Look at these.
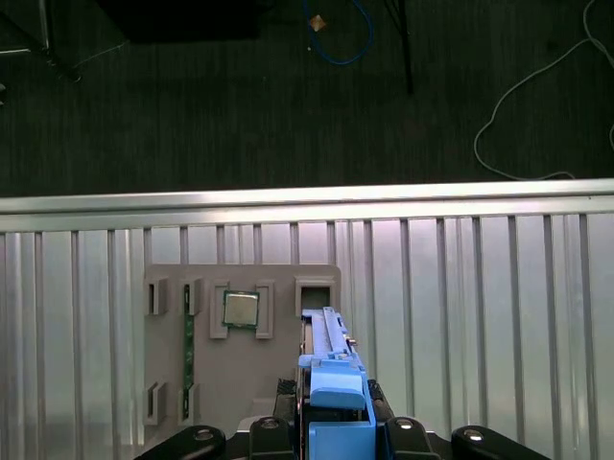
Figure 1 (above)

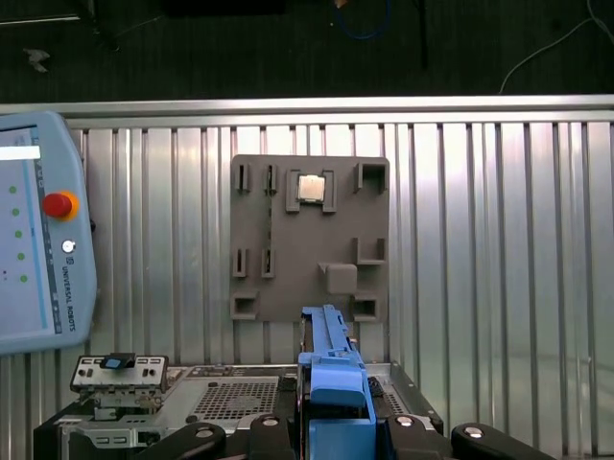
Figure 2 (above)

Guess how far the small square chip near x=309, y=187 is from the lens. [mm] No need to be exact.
485 mm

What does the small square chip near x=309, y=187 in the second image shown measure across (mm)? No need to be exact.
34 mm

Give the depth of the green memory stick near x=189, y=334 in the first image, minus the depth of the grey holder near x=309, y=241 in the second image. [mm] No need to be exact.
-110 mm

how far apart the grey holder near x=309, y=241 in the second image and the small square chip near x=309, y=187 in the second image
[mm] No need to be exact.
69 mm

